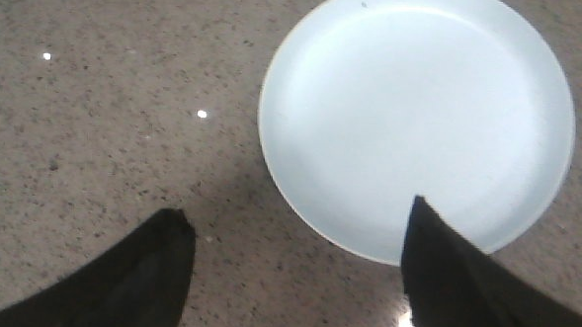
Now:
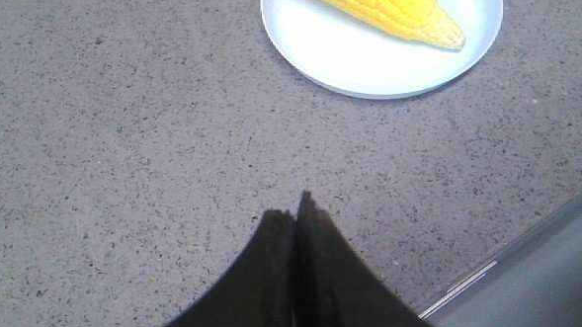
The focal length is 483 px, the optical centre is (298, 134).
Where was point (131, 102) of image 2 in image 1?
hidden
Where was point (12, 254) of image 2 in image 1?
out of view
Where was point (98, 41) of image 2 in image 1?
[53, 167]
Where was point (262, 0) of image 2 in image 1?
[260, 118]
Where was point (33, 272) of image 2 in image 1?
out of view
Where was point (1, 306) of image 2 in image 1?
out of view
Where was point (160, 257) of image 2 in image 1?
out of view
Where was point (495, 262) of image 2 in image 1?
out of view
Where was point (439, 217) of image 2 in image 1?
out of view
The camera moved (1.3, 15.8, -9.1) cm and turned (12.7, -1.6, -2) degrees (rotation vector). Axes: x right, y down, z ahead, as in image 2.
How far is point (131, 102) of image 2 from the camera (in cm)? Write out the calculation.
Match in image 1: hidden, so can't triangulate
Depth by eye: about 36.2 cm
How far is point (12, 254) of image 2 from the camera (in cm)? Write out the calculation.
Match in image 1: out of view, so can't triangulate
Depth by eye: about 30.9 cm
